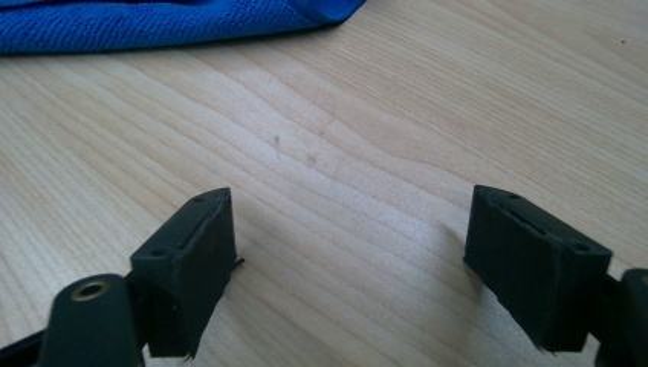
camera-to-surface at (x=109, y=87) distance:
13.8 cm
greater camera distance (the surface at (x=402, y=324), the surface at (x=329, y=123)):
the surface at (x=329, y=123)
the surface at (x=453, y=48) camera distance:
15.1 cm
the surface at (x=384, y=68) farther than the surface at (x=390, y=233) by:
3.6 cm
the surface at (x=596, y=164) camera depth:
12.2 cm
Euclidean the surface at (x=390, y=233)–the surface at (x=402, y=324):
2.8 cm
